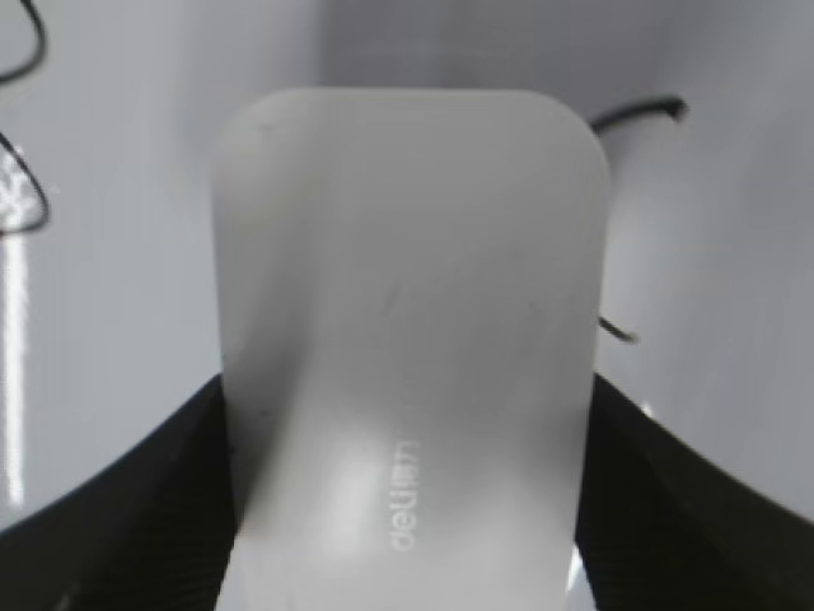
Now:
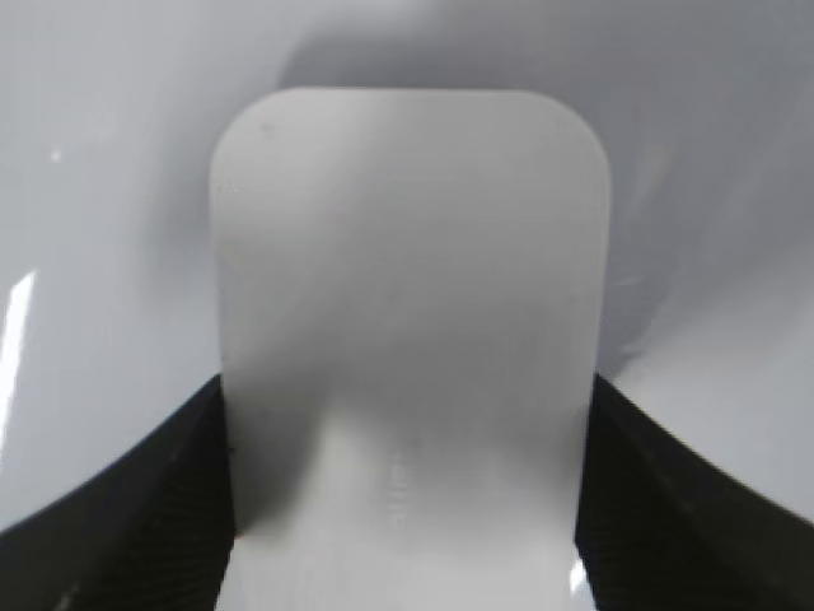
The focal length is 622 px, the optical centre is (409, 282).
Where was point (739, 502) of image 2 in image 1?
on the gripper
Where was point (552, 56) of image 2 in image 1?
out of view
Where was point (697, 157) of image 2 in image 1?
out of view
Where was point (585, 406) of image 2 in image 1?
on the gripper
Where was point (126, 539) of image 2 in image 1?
on the gripper
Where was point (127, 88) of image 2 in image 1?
out of view
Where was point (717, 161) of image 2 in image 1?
out of view
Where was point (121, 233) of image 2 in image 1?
out of view
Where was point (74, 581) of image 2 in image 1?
on the gripper
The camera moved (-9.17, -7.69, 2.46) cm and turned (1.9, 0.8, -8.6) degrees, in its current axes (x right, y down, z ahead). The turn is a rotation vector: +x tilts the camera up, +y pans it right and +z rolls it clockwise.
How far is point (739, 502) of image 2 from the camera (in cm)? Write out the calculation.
In image 1: it moves with the camera, so can't triangulate
Estimated depth ≈ 7.5 cm
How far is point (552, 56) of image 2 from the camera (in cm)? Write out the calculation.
In image 1: out of view, so can't triangulate
Estimated depth ≈ 12.6 cm
